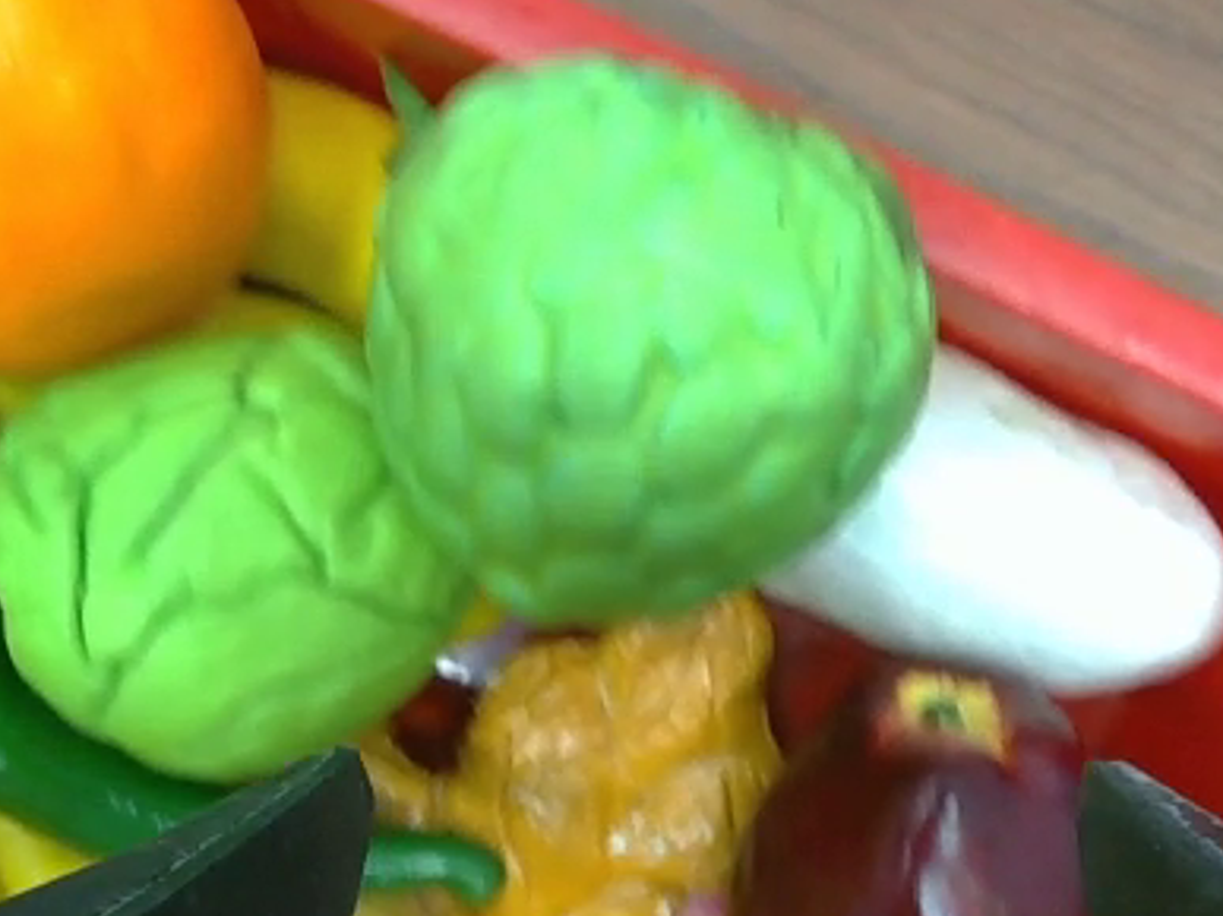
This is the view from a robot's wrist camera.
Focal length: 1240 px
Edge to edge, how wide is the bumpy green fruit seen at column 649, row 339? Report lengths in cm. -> 7.1
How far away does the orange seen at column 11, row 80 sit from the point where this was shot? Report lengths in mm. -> 146
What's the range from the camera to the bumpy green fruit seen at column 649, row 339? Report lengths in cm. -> 13.7
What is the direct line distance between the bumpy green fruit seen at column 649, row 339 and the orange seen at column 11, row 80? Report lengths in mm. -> 85
